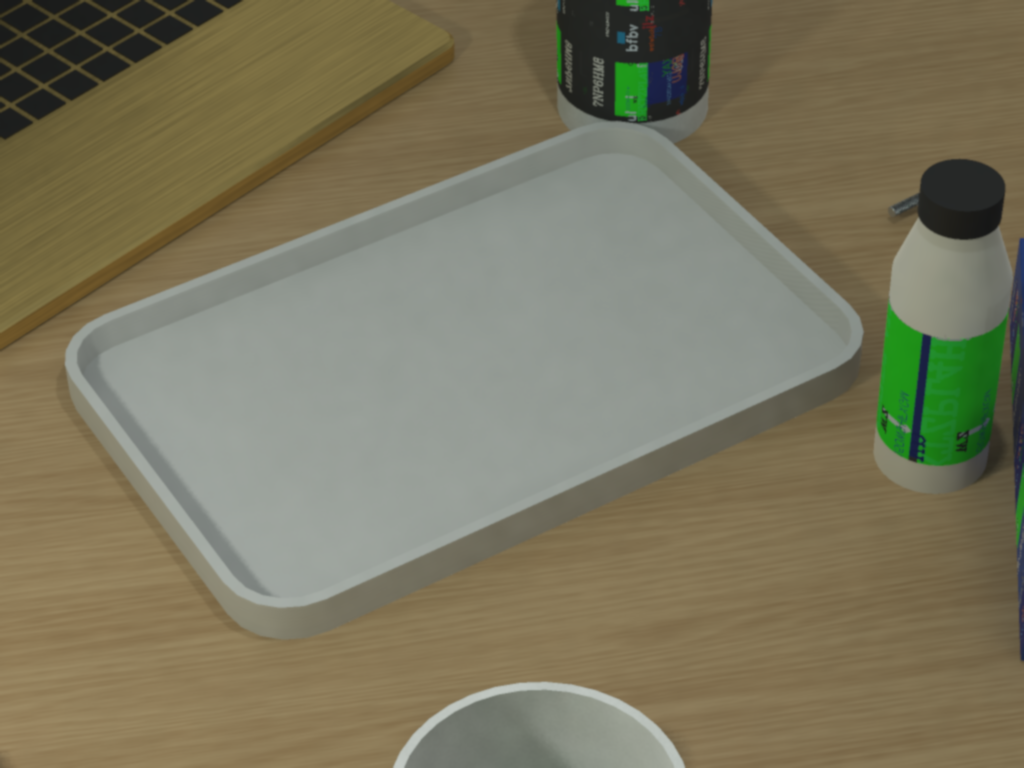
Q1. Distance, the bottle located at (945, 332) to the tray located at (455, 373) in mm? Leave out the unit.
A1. 209

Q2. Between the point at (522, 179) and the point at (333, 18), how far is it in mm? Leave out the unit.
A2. 143

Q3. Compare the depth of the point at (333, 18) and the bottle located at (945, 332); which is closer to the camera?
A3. bottle located at (945, 332)

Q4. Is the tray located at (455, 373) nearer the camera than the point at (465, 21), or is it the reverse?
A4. tray located at (455, 373)

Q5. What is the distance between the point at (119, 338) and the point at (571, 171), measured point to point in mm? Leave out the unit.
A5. 215

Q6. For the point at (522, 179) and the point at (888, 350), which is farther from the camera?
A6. point at (522, 179)

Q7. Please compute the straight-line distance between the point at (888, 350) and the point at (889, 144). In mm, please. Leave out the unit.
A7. 211

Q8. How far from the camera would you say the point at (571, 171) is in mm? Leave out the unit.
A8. 1186

